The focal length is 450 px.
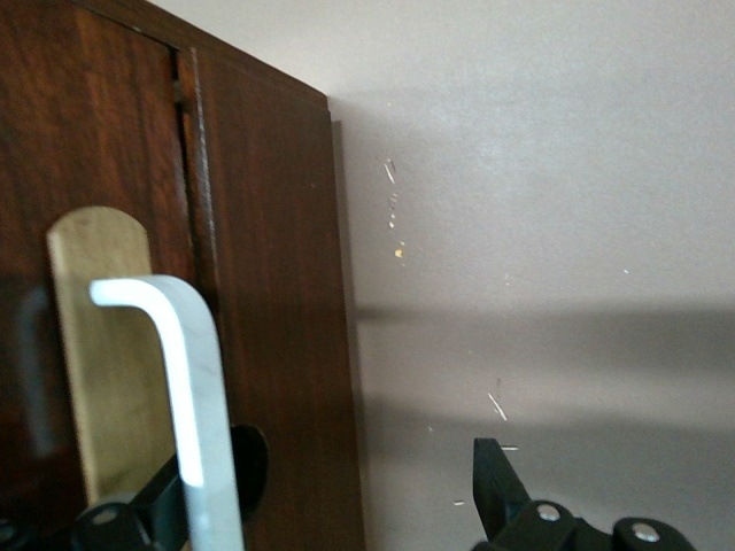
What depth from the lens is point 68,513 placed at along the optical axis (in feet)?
0.39

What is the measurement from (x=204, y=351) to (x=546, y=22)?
21.1 centimetres

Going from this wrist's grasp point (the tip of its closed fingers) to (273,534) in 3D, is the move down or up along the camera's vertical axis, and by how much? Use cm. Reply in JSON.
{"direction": "down", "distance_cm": 4.8}

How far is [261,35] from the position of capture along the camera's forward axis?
272 mm

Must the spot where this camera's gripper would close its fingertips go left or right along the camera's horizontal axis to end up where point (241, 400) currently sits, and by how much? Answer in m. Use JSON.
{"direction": "left", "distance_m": 0.041}

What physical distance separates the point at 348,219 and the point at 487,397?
0.13 meters

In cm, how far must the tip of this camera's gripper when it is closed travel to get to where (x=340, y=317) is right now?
9.9

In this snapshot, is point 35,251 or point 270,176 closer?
point 35,251

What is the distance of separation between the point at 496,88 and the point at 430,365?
15.2 centimetres

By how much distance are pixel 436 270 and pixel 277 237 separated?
0.09 metres

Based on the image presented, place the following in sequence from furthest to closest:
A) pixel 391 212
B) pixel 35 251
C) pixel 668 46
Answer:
1. pixel 391 212
2. pixel 668 46
3. pixel 35 251

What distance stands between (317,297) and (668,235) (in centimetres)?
16.9

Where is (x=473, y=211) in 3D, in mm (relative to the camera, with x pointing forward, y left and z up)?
(235, -54, 36)

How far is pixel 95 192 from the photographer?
0.13 m

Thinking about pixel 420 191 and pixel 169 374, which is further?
pixel 420 191

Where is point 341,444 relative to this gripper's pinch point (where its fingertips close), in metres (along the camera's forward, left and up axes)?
(0.086, 0.006, -0.030)

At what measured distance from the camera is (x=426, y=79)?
9.28 inches

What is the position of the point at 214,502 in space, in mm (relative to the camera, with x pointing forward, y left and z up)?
(121, 43, -61)

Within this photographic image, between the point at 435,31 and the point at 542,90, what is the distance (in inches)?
2.53

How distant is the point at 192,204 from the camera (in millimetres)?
161

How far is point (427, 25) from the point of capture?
23.2cm

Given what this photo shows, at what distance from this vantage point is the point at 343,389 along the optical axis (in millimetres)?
255

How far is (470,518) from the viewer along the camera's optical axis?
25.9 cm

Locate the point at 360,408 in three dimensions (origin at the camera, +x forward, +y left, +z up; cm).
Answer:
(27.8, 0.7, -8.0)

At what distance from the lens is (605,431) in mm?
223

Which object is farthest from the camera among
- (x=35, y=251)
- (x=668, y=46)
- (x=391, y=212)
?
(x=391, y=212)

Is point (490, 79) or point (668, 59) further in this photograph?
point (490, 79)
